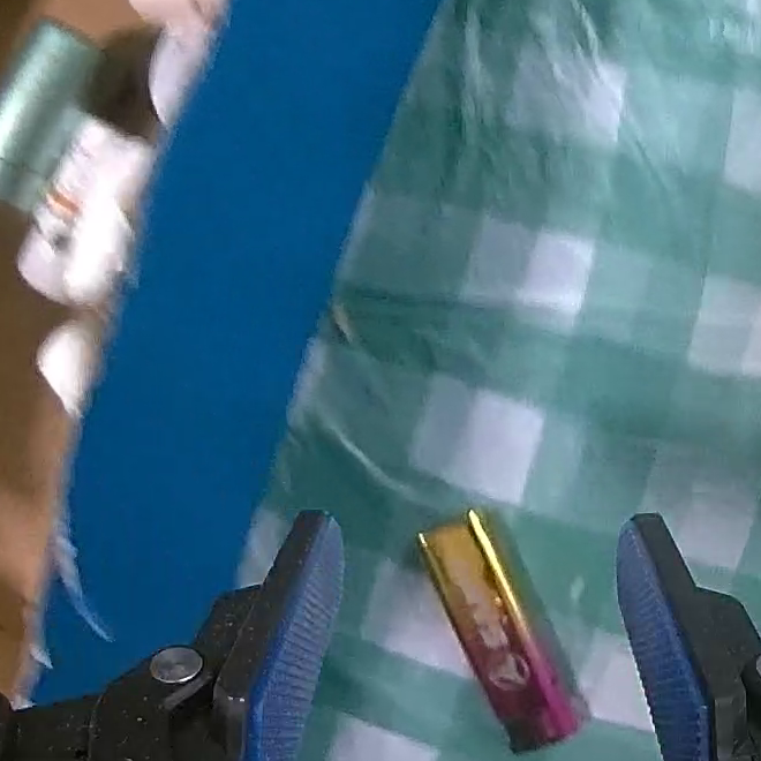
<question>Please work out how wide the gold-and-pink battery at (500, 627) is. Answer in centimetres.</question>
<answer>Approx. 2.6 centimetres.</answer>
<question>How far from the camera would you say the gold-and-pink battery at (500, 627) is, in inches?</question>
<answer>Approx. 7.8 inches.</answer>
